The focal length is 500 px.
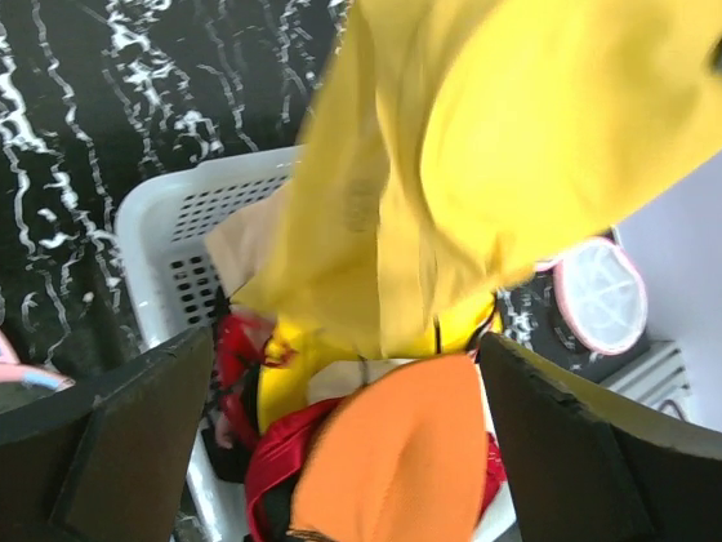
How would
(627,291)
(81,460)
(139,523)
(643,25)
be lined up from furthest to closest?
1. (627,291)
2. (643,25)
3. (139,523)
4. (81,460)

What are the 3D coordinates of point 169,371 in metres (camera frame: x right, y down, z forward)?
(-0.043, 0.022, 0.112)

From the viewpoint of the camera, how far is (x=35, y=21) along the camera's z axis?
38.2cm

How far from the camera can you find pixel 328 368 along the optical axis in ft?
1.20

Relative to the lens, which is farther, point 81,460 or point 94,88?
point 94,88

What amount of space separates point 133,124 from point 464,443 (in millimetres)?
356

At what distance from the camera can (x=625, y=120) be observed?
7.49 inches

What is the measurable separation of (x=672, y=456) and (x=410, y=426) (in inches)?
10.33

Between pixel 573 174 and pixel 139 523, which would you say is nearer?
pixel 139 523

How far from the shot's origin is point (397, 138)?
0.18 metres

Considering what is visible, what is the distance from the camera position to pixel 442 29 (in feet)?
0.54

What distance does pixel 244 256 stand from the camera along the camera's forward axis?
1.176 ft

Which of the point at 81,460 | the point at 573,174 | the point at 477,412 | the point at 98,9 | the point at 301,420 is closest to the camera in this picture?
the point at 81,460

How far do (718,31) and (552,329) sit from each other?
0.52m

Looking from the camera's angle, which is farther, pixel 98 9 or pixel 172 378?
pixel 98 9

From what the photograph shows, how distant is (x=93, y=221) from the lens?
38.7 cm

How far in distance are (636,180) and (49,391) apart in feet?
1.26

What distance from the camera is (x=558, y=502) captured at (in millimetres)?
94

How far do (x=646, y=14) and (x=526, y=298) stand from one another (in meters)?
0.49

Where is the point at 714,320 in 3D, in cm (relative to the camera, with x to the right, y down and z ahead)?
(53.0, 7.4, 75.2)

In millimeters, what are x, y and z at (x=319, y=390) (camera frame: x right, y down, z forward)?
(-30, 84, 355)

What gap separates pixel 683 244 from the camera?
0.76 metres

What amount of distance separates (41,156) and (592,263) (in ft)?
2.17
